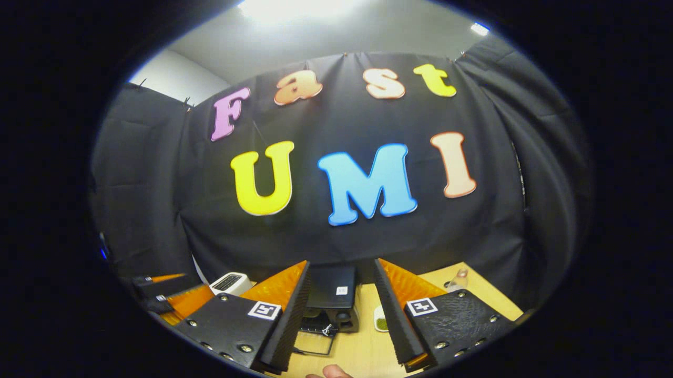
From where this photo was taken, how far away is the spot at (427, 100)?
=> Somewhere near 56.2 centimetres.
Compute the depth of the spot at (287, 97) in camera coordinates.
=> About 64.7 centimetres from the camera.
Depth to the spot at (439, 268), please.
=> It's 57.8 centimetres away.
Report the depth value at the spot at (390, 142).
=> Its depth is about 58.9 centimetres.
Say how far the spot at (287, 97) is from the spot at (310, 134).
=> Around 27.7 centimetres, point to point.
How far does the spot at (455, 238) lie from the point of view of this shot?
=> Close to 55.6 centimetres.
